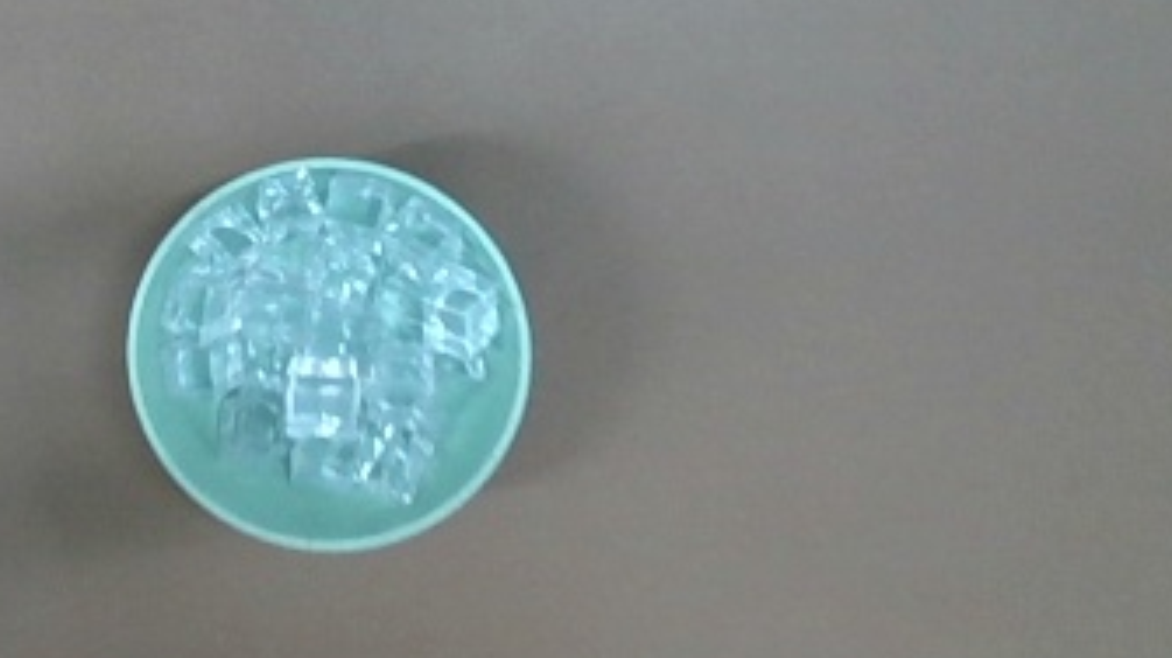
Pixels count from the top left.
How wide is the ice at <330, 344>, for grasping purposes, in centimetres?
10 centimetres

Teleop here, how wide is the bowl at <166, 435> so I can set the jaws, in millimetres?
137 millimetres

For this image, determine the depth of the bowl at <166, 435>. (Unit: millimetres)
466 millimetres

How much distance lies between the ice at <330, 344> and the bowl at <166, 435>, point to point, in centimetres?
6 centimetres

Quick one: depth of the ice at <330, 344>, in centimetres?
48 centimetres

